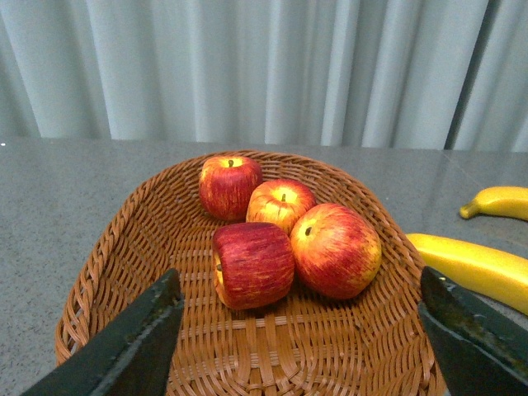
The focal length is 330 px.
if the hand moves 2 inches straight ahead, does it still fall short of the apple basket near (x=108, y=247)
(Y/N)
Answer: Y.
What lateral correction lines the TCP up with the apple basket near (x=108, y=247)? Tell me briefly.
Answer: Something like 4.9 inches left.
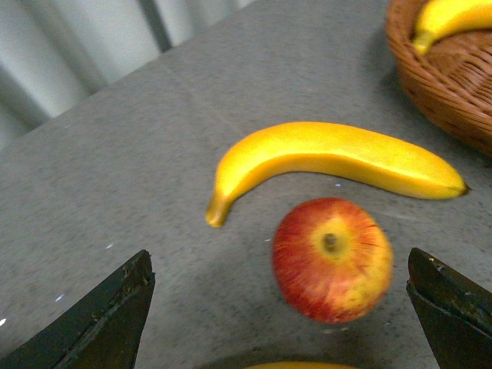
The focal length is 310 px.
if the hand moves 4 inches straight ahead, does it still fall short of the apple
(Y/N)
Answer: N.
What lateral correction lines the TCP up with the apple? Tell me briefly.
Answer: Something like 1.5 inches right.
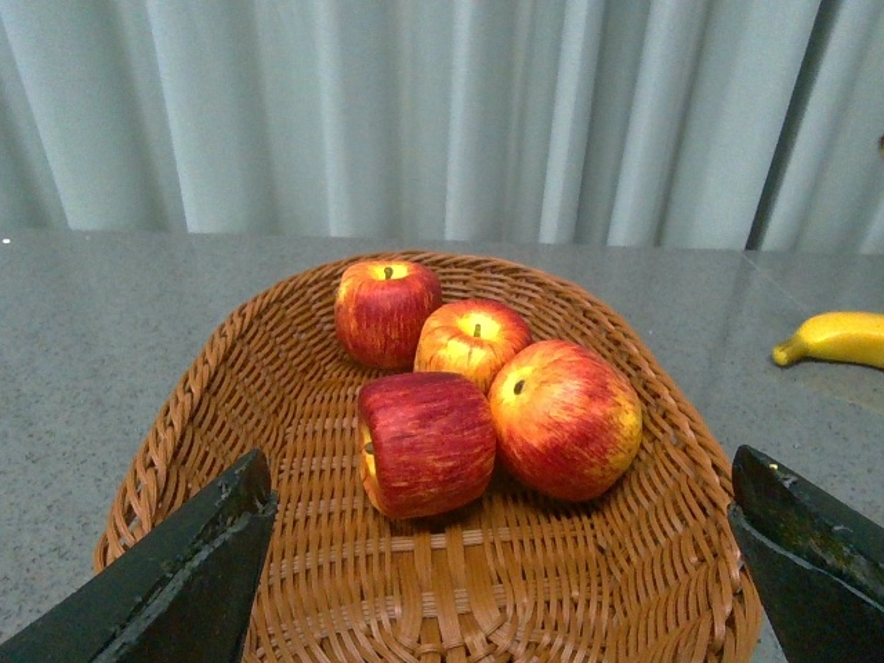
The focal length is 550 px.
if the hand moves 3 inches straight ahead, does it still fall short of the apple basket near (x=209, y=401)
(Y/N)
Answer: Y.
What lateral correction lines the TCP up with the apple basket near (x=209, y=401)? Tell me briefly.
Answer: Something like 4.8 inches left.
